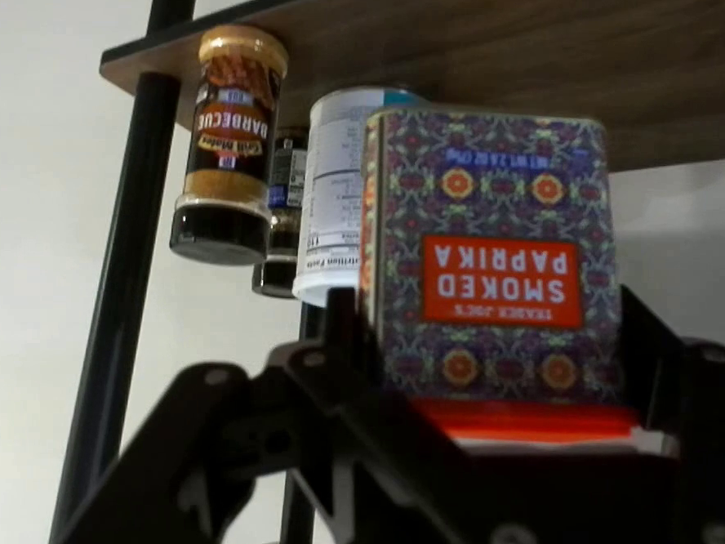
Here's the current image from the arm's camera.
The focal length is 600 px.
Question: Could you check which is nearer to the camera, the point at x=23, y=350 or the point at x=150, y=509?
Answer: the point at x=150, y=509

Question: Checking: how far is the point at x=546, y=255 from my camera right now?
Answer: 13.5 centimeters

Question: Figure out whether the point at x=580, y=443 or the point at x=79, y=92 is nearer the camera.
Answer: the point at x=580, y=443

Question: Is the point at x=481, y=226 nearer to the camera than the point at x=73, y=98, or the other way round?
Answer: the point at x=481, y=226

